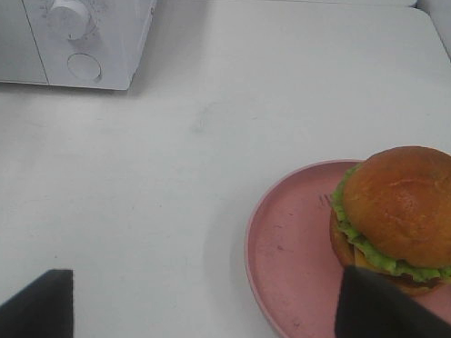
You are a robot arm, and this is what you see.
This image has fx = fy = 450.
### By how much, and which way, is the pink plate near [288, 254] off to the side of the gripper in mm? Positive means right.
+76

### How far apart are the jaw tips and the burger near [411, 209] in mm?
224

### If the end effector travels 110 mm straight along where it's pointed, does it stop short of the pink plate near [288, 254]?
Yes

